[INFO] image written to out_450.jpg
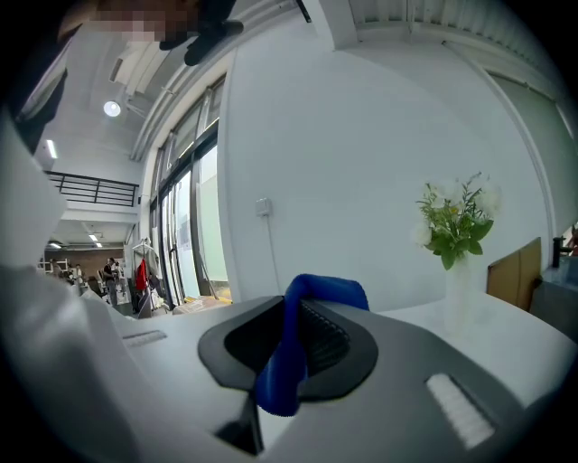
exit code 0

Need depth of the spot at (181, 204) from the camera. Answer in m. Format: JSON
{"estimate_m": 1.77}
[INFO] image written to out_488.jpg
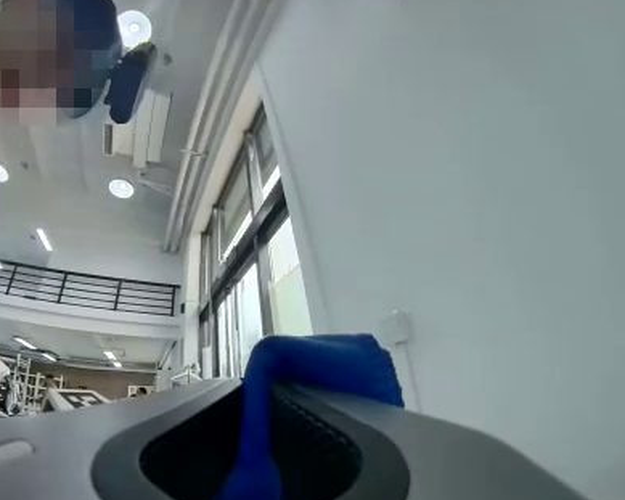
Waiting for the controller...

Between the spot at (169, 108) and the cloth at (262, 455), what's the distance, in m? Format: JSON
{"estimate_m": 4.62}
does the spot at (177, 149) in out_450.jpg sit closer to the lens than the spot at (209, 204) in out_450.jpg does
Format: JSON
{"estimate": false}
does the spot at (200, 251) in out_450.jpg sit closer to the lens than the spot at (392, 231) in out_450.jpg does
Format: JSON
{"estimate": false}
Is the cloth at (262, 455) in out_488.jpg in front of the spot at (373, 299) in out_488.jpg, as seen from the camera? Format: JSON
{"estimate": true}
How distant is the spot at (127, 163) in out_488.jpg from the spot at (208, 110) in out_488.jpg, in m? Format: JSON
{"estimate_m": 2.19}
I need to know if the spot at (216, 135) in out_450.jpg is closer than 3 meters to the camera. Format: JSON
{"estimate": true}
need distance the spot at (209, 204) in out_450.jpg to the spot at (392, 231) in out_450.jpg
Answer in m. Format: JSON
{"estimate_m": 1.74}
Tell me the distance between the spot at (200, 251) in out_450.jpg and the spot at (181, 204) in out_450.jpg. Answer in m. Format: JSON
{"estimate_m": 0.91}
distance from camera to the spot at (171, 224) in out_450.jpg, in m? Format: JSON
{"estimate_m": 1.87}
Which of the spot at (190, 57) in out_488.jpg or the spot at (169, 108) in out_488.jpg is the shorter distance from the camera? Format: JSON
{"estimate": "spot at (190, 57) in out_488.jpg"}
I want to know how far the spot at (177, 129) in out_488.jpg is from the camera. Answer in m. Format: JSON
{"estimate_m": 3.65}
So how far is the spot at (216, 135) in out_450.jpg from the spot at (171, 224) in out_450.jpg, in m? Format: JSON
{"estimate_m": 1.61}
